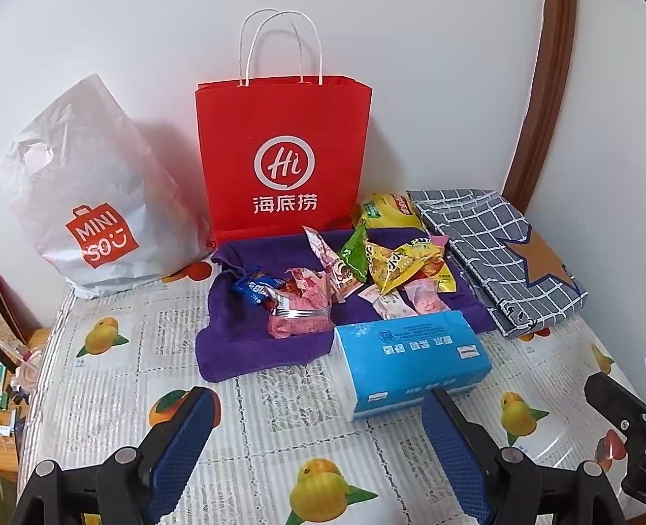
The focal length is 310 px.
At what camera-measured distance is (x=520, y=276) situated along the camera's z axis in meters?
0.467

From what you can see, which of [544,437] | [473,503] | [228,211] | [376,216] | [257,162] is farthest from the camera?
[376,216]

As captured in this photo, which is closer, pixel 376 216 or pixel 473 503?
pixel 473 503

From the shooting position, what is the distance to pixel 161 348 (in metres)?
0.337

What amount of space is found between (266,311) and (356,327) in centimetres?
13.5

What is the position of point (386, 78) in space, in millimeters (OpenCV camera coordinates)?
(109, -327, 470)

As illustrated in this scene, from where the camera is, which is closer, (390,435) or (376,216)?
(390,435)

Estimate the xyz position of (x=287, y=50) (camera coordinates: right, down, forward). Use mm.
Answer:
(-52, -337, 403)

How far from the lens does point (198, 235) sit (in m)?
0.468

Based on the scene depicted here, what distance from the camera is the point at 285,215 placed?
0.473 m

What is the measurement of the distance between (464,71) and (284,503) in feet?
2.360

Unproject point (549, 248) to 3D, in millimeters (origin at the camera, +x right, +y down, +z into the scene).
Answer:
(452, -47, 506)

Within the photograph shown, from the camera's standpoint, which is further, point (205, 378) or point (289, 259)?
point (289, 259)

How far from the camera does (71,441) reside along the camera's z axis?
0.217 meters

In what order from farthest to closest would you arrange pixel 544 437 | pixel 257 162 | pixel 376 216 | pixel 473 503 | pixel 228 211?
pixel 376 216 → pixel 228 211 → pixel 257 162 → pixel 544 437 → pixel 473 503

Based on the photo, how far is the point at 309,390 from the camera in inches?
12.19

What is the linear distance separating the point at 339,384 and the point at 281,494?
0.129 meters

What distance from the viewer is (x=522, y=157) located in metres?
0.611

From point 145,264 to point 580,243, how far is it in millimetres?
842

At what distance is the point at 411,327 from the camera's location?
1.017ft

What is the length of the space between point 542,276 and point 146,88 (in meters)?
0.730

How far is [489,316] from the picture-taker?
396 millimetres

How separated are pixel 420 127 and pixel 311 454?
1.874 feet
